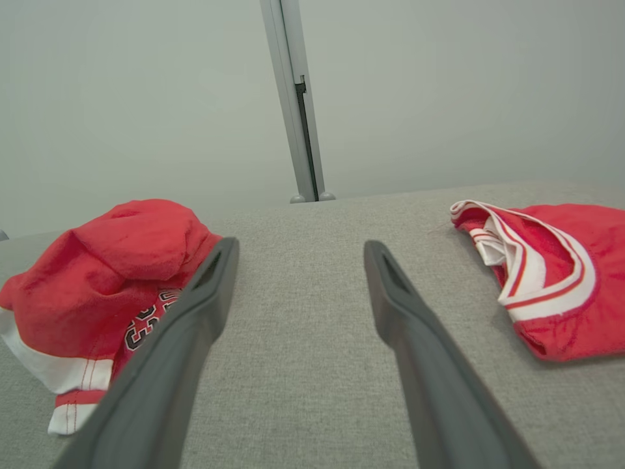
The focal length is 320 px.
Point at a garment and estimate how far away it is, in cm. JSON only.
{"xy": [112, 273], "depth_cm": 22.4}
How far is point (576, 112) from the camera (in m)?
0.58
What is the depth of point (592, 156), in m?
0.62
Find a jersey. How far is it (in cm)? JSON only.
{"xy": [605, 273], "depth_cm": 21.8}
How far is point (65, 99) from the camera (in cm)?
70.9
